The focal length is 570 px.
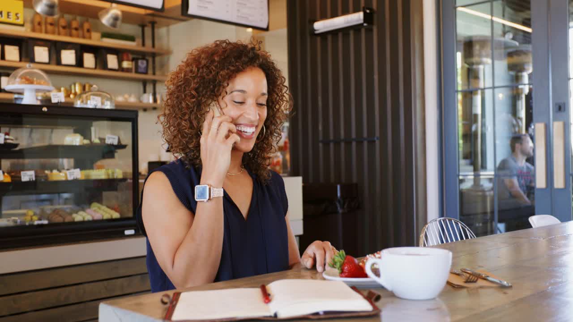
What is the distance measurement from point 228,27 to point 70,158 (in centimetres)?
393

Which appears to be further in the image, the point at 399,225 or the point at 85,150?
the point at 399,225

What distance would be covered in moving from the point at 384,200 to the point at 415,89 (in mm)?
906

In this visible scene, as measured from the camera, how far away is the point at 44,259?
287cm

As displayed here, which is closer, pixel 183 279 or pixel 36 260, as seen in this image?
pixel 183 279

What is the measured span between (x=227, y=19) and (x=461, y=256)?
3.30 m

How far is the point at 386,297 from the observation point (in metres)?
1.02

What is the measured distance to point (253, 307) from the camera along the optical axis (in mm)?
881

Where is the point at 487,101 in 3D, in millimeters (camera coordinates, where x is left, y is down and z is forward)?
(-1474, -436, 4195)

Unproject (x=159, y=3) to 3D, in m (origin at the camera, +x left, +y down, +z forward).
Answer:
(0.90, -1.12, 4.05)

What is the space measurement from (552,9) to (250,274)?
127 inches

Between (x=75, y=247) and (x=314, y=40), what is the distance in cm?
288

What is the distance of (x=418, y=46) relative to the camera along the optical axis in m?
4.36

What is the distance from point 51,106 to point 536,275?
2.59 m

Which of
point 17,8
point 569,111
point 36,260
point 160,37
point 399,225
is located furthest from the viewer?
point 160,37

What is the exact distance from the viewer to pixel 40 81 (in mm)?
3254

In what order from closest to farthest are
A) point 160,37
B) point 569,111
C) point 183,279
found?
point 183,279 < point 569,111 < point 160,37

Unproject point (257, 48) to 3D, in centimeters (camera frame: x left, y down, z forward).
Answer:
(9, -36, 182)

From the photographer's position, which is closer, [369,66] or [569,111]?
[569,111]

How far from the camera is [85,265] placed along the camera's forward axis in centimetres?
301

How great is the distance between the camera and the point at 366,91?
464 cm

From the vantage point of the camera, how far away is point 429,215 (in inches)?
174

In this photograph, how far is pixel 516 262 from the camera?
147 centimetres
